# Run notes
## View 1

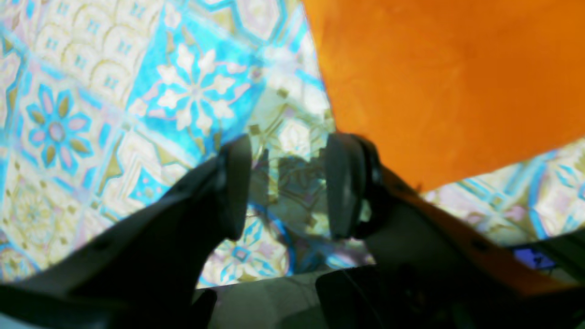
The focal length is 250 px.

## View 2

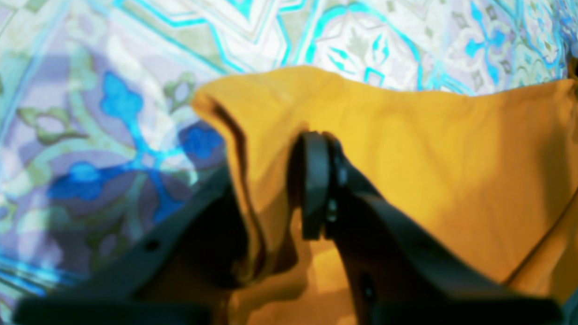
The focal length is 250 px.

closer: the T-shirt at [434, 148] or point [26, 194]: Point [26, 194]
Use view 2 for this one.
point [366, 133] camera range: 15.1 cm
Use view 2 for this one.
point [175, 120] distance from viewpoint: 11.9 cm
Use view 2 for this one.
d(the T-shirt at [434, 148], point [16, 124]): 21.7 cm
